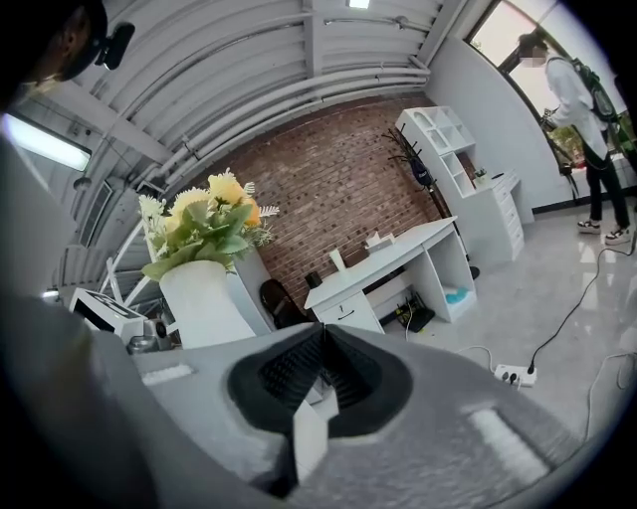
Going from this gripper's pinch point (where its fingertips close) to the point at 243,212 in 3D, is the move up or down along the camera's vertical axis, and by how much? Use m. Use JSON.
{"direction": "up", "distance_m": 0.101}

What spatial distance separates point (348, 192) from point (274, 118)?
3.942 ft

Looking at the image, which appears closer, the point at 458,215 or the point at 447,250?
the point at 447,250

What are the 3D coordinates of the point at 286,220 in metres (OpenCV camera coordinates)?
(-0.344, -0.322, 1.480)

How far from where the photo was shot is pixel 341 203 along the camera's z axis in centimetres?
148.5

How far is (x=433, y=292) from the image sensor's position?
3.350 ft

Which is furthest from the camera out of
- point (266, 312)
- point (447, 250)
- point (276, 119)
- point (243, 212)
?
point (276, 119)

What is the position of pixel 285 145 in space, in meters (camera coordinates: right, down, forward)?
(-0.399, -1.214, 1.485)

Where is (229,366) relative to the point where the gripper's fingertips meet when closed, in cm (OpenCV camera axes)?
(-2.8, -0.9, -6.2)

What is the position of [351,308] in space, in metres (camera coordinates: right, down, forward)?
(0.201, 0.361, 0.915)

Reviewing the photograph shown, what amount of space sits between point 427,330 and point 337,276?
90.2 cm

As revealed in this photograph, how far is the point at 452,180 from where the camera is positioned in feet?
3.908

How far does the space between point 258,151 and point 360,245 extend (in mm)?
1568

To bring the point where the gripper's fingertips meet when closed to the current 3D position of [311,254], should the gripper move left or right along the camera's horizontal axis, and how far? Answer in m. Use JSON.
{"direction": "left", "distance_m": 0.084}

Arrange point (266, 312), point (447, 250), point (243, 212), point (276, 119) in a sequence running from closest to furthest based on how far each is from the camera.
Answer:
point (243, 212) → point (266, 312) → point (447, 250) → point (276, 119)

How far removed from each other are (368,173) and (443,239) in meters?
1.000

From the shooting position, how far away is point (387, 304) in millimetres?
1394

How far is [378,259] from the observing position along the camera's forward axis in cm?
105.2

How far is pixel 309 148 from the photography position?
1486 mm

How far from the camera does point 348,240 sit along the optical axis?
148.4cm

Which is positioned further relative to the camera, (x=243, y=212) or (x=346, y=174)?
(x=346, y=174)

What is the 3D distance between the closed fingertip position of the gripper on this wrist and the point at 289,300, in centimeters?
132.5

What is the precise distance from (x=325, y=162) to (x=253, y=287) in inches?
55.79

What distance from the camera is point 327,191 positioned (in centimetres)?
148.4

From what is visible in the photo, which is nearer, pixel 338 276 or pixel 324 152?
pixel 338 276

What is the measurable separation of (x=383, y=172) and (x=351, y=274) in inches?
48.48

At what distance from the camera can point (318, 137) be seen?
1488mm
